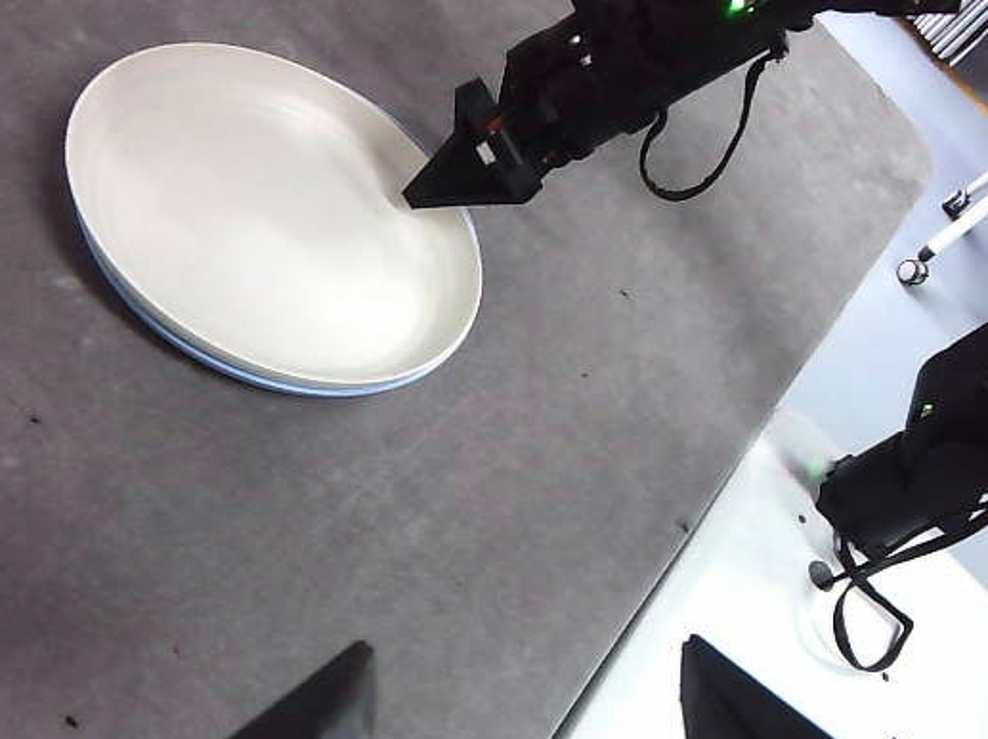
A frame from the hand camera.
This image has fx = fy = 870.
range to the white plate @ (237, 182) from gripper tips:
39.8 centimetres
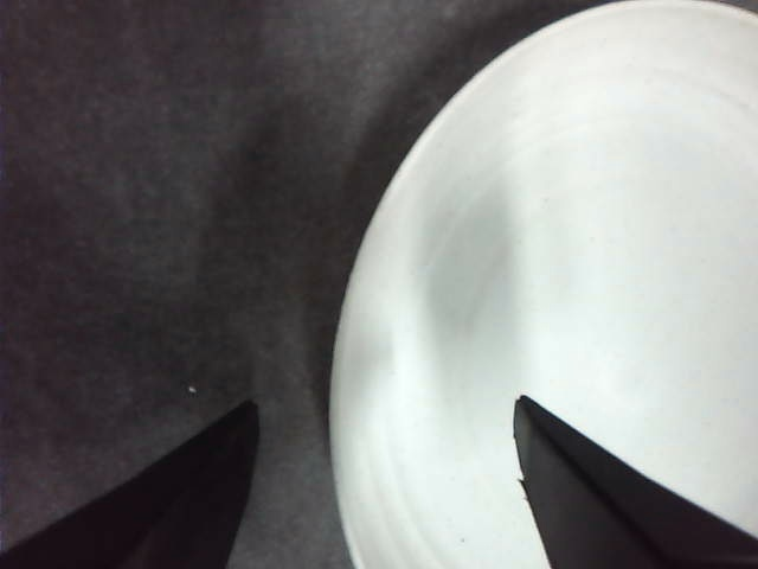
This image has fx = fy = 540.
range to the white plate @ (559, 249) from gripper tips:
7.2 centimetres
